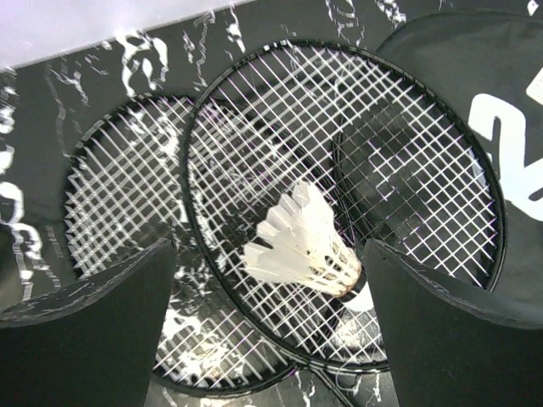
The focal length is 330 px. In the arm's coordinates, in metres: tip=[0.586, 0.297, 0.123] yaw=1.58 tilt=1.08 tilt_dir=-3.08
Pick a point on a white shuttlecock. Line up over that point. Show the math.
White shuttlecock: pixel (310, 254)
Where the gripper would land: (280, 257)
Gap right in the picture ≈ 0.017 m
Gap up in the picture ≈ 0.001 m
Picture right, in the arm's axes = (cos(yaw), sin(yaw)) = (cos(1.58), sin(1.58)) = (-0.009, 1.000)
Picture up, in the arm's axes = (-sin(yaw), cos(yaw)) = (-1.000, -0.009)
Move = gap right * picture right + gap up * picture up = 0.017 * (-0.009, 1.000) + 0.001 * (-1.000, -0.009) = (-0.001, 0.017) m
Goal = tip + move = (0.586, 0.297) + (-0.001, 0.017) = (0.585, 0.314) m
Distance to move = sqrt((-0.001)^2 + 0.017^2) = 0.017 m
Lined up already (within 0.02 m)? 0.017 < 0.02, so yes
